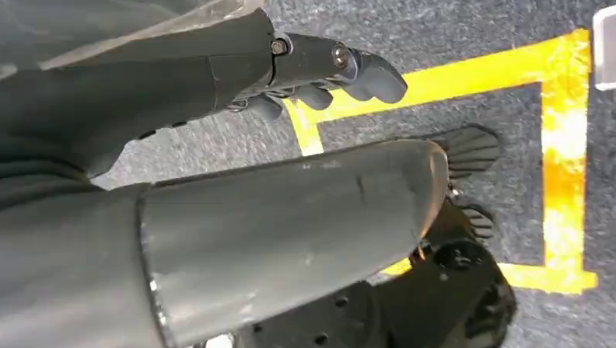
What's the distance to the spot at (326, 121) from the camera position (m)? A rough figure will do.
I'd say 0.64m.
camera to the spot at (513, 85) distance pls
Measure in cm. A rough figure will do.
Somewhere near 47cm.
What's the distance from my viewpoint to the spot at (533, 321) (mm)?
It's 612mm away.
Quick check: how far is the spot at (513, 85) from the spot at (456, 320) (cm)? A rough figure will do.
Best guess: 39cm.
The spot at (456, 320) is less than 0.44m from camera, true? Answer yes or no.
Yes.
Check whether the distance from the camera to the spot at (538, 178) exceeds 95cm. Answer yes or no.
No.
